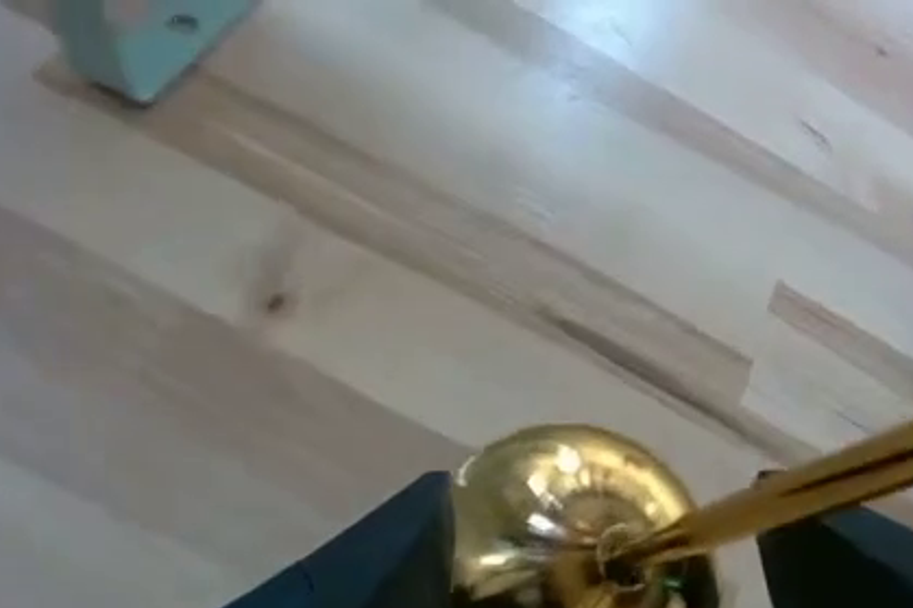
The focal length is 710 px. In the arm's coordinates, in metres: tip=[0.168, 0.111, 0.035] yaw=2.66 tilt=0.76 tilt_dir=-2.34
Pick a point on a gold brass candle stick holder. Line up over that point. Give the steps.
Gold brass candle stick holder: at (569, 589)
Going straight down, the gripper lands at: (555, 549)
Error right in the image: about 0.003 m
Error up in the image: about -0.008 m
Image right, in the arm's axes = (cos(yaw), sin(yaw)) = (cos(2.66), sin(2.66)) = (-0.886, 0.463)
Image up, in the arm's axes = (-sin(yaw), cos(yaw)) = (-0.463, -0.886)
Move = error right * image right + error up * image up = 0.003 * (-0.886, 0.463) + (-0.008) * (-0.463, -0.886) = (0.001, 0.008) m
Goal = tip + move = (0.168, 0.111) + (0.001, 0.008) = (0.169, 0.119) m
Distance to move = sqrt(0.001^2 + 0.008^2) = 0.008 m
Lined up before the move (within 0.02 m)? 0.008 < 0.02, so yes
